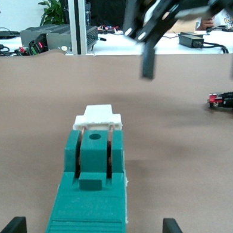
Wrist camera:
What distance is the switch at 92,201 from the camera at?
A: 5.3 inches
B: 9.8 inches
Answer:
A
